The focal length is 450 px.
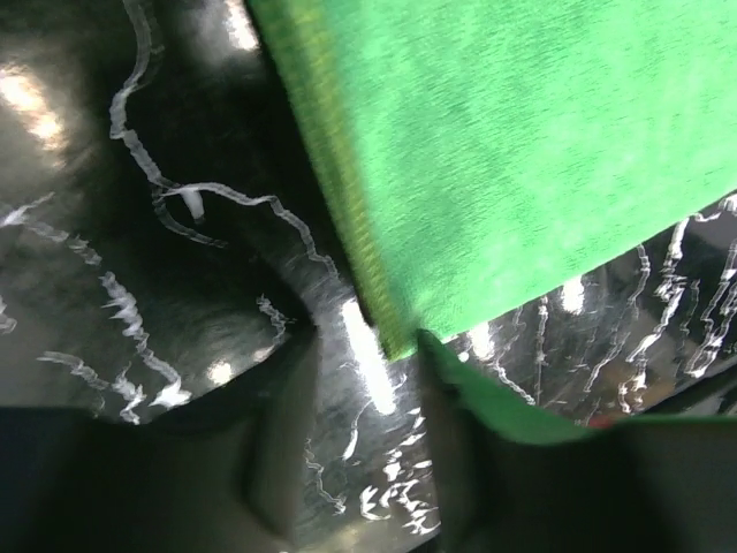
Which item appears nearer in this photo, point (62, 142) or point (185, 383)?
point (62, 142)

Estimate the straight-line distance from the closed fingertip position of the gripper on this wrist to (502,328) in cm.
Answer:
7.3

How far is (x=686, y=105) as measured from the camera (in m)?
0.137

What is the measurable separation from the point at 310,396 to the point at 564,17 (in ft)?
0.387

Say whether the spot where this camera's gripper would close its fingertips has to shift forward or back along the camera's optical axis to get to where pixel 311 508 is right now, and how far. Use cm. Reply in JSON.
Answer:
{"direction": "forward", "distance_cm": 6.2}

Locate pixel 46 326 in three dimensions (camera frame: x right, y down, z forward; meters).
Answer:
(-0.084, 0.012, 0.115)

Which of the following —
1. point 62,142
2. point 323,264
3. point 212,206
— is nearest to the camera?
point 62,142

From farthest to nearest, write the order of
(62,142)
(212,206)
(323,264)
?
(323,264), (212,206), (62,142)

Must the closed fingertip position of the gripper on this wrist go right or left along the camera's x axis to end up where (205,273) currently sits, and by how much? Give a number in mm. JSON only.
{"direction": "left", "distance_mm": 44}

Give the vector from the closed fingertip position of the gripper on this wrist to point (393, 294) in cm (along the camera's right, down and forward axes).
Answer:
(0.9, -1.5, -1.4)

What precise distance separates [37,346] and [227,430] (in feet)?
0.289

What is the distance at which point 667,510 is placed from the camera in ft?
0.098

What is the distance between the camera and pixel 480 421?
0.235 ft

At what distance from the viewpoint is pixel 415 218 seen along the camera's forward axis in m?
0.124

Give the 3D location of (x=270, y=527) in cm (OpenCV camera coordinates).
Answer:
(-1.8, 4.5, 8.2)

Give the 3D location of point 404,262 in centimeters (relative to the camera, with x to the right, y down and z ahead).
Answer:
(1.0, -0.5, 13.1)

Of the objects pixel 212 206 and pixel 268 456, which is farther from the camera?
pixel 212 206

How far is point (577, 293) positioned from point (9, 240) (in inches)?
7.92

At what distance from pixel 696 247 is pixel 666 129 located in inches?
4.23

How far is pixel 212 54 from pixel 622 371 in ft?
0.873

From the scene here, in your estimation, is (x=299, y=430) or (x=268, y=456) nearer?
(x=268, y=456)

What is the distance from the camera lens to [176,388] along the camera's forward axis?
142 millimetres

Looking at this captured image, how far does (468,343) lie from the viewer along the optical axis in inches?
7.44

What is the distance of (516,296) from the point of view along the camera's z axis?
0.156m

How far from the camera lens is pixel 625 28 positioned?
11.6 centimetres

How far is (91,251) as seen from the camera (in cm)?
11.0

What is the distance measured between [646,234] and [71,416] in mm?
184
